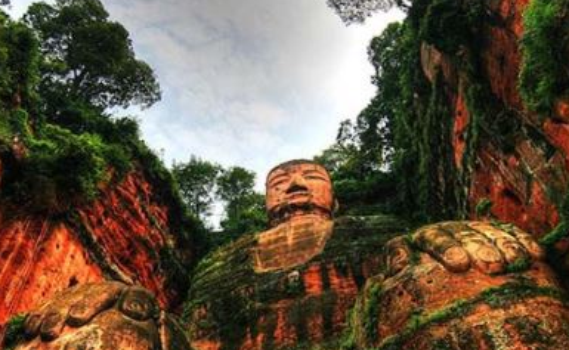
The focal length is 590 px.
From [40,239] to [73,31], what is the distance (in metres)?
15.8

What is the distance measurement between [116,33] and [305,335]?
782 inches

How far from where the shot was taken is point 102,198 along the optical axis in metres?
22.6

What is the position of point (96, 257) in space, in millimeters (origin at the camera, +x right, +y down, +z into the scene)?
(-6884, 3038, 20924)

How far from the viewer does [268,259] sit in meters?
23.1

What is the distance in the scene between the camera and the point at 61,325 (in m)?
14.3

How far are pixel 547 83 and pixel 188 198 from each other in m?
27.9

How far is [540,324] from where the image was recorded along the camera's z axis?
40.8 feet

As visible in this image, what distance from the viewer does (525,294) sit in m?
13.0

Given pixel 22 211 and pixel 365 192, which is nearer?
pixel 22 211

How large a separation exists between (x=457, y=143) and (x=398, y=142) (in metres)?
7.28

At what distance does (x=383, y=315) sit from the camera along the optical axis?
14.7m

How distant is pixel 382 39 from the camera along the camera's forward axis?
35.7 meters

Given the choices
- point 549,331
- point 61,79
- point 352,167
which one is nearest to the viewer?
point 549,331

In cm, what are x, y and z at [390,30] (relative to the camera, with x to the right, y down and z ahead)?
(596, -823, 3511)

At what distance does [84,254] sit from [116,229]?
2837 mm

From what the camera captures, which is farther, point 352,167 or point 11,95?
point 352,167

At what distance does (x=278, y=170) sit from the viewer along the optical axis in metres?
29.6

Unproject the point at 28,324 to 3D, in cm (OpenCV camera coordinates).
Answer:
(-674, 394, 1480)

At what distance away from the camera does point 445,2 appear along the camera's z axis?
1964 cm

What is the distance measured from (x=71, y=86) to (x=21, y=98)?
7.31 meters

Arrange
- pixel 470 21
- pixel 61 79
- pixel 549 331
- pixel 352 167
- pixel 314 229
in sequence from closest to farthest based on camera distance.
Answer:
pixel 549 331, pixel 470 21, pixel 314 229, pixel 61 79, pixel 352 167

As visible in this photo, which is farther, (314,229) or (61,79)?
(61,79)
